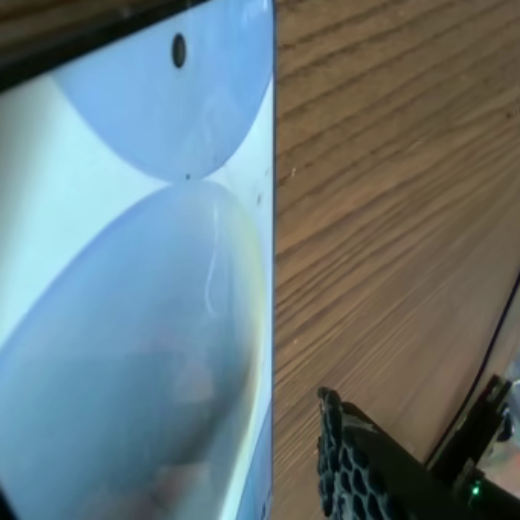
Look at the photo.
which way to nudge the arm for the phone seen at (41,197), left or right -> left
How much up or down, in gripper terms, separates the jaws' aim from the phone seen at (41,197)? No need to be exact. -> up by 52 mm
